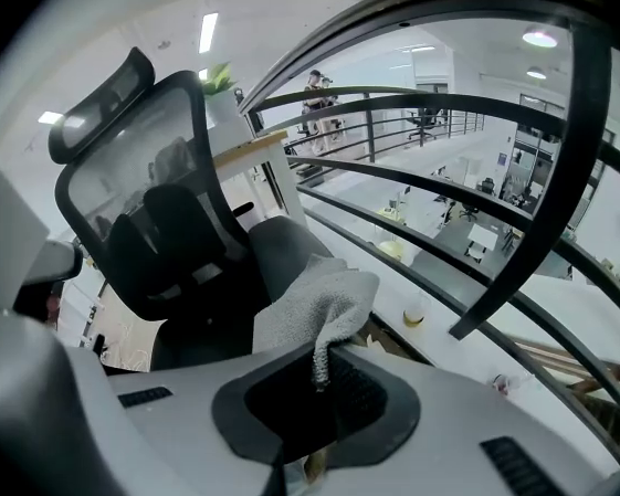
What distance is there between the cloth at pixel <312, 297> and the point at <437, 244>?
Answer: 0.44 meters
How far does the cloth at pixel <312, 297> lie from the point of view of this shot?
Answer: 0.13 meters
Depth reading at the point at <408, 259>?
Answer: 3.27 meters
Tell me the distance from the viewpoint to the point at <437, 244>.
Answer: 0.39 meters
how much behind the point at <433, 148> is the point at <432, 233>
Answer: 1.43 meters
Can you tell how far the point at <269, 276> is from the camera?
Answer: 0.20 meters
